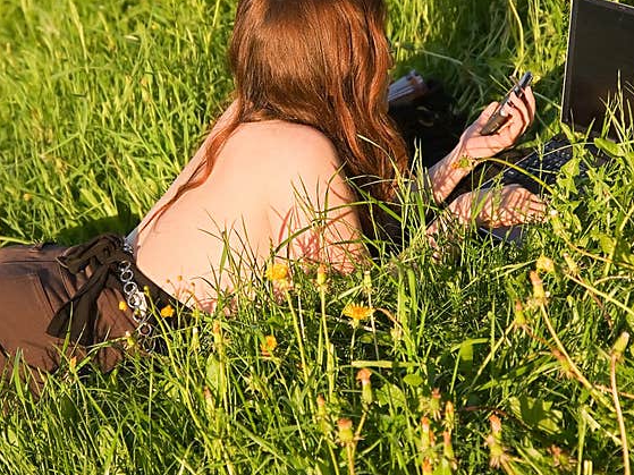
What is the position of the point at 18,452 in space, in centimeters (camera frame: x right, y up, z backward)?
(-64, -46, -521)

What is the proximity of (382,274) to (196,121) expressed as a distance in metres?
3.06

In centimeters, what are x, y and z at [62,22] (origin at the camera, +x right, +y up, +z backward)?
(-110, 93, -1045)

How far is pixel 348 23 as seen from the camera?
593cm

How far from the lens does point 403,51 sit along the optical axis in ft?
29.1

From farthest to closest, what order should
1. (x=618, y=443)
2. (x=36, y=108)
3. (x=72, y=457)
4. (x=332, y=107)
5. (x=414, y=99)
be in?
(x=36, y=108), (x=414, y=99), (x=332, y=107), (x=72, y=457), (x=618, y=443)

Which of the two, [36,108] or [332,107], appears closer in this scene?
[332,107]

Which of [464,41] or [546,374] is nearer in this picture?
[546,374]

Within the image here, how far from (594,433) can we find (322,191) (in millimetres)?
1424

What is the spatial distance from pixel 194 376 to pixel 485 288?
735mm

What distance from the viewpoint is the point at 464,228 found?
18.8ft

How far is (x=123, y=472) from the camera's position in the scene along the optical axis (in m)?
5.03

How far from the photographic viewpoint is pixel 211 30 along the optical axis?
30.6ft

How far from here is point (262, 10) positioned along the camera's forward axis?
598 centimetres

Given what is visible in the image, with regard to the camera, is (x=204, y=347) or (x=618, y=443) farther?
(x=204, y=347)

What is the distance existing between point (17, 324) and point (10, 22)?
527 centimetres

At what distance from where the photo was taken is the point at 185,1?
9.86 meters

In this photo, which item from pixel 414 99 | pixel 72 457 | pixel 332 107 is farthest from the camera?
pixel 414 99

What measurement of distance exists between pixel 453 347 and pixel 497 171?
205 centimetres

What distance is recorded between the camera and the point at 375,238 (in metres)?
5.86

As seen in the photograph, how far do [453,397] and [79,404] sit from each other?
1235 mm

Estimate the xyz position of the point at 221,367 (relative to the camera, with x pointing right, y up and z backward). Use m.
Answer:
(-0.19, -0.25, -4.71)

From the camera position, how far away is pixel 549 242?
5.45 meters
